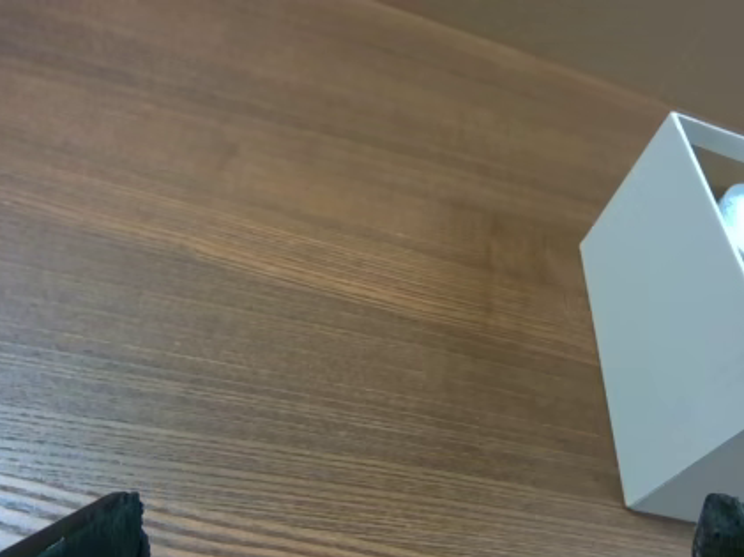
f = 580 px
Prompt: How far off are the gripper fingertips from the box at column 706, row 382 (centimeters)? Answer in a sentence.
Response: The gap from the gripper tips to the box at column 706, row 382 is around 17.9 cm.

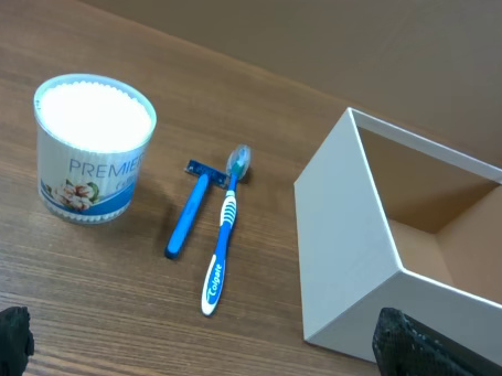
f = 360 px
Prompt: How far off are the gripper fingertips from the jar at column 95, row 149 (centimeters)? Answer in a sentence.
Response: The gap from the gripper tips to the jar at column 95, row 149 is around 15.8 cm.

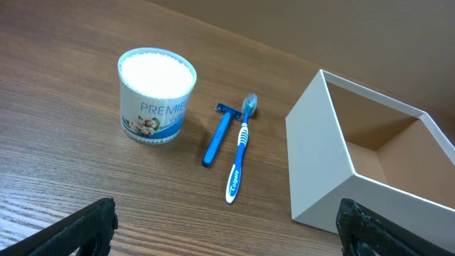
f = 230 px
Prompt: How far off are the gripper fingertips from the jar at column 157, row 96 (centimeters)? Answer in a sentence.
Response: The gap from the gripper tips to the jar at column 157, row 96 is around 15.8 cm.

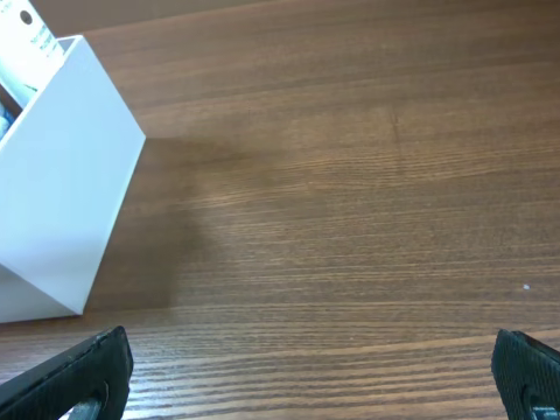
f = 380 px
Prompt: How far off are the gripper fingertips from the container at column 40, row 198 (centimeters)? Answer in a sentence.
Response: The gap from the gripper tips to the container at column 40, row 198 is around 22.1 cm.

